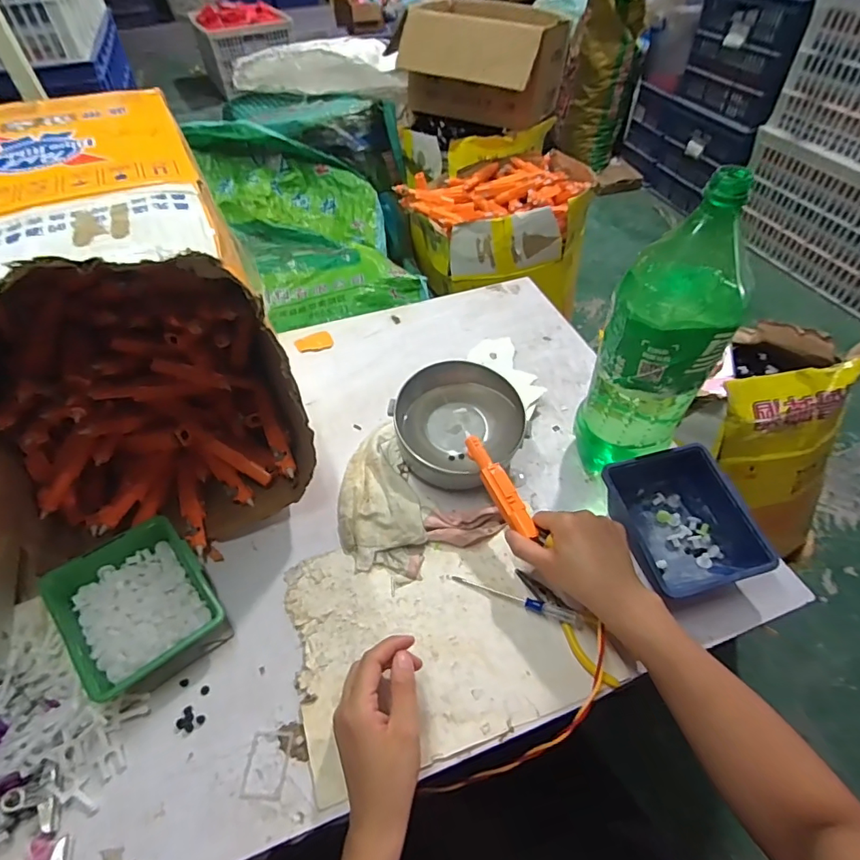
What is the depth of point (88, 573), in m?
0.421
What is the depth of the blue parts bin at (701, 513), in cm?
51.0
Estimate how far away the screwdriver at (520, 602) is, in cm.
48.0
